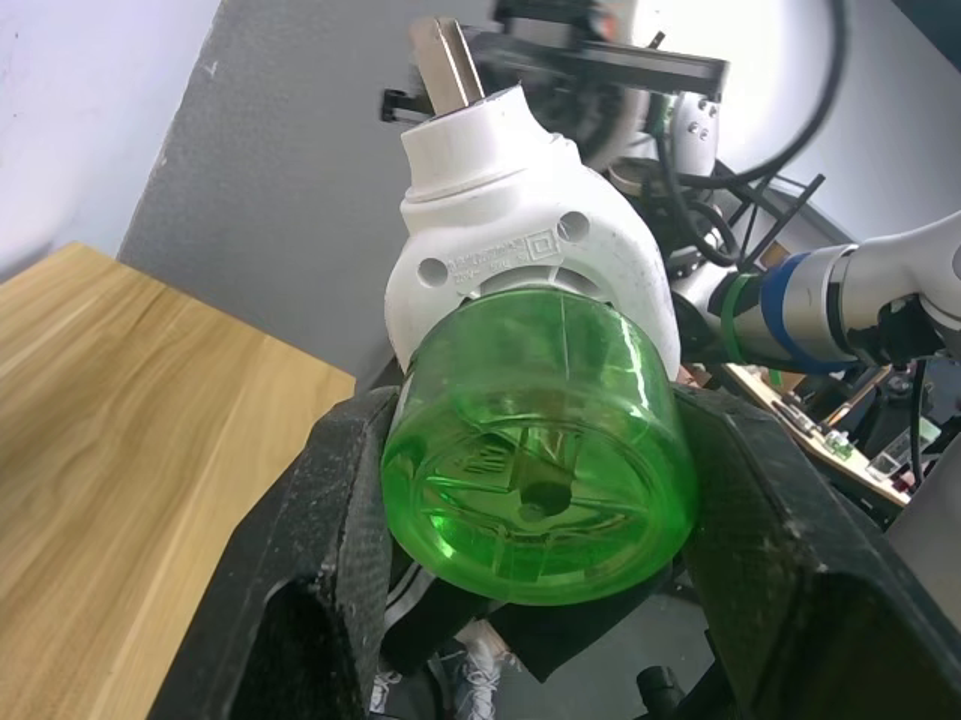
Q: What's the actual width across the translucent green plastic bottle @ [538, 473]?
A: 1.6 inches or so.
